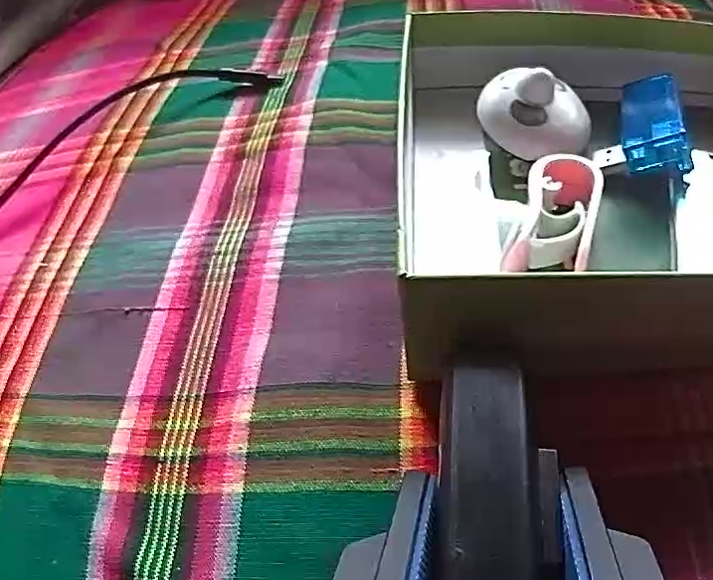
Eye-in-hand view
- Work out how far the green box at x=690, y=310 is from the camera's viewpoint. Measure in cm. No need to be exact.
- Roughly 12 cm.
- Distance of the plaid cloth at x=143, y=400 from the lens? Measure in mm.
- 157 mm.
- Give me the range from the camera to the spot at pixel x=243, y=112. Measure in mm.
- That's 250 mm.
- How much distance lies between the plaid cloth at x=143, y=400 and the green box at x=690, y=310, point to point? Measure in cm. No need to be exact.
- Estimated: 14 cm.
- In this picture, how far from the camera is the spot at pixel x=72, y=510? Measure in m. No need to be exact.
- Somewhere near 0.14 m.
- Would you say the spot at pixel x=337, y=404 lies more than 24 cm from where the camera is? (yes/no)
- no
